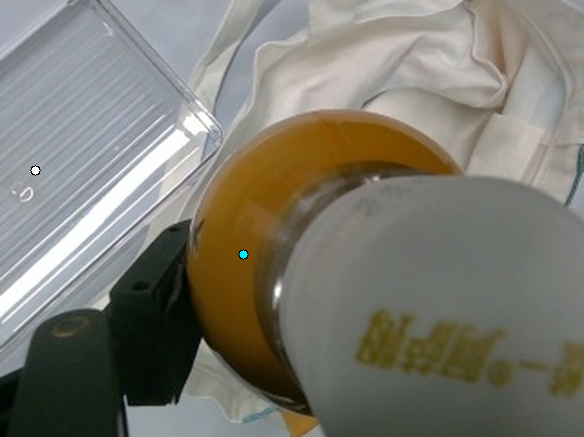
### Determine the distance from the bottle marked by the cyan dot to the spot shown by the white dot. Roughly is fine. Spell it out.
twenty-six centimetres

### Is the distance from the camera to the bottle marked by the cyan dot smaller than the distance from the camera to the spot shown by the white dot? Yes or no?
yes

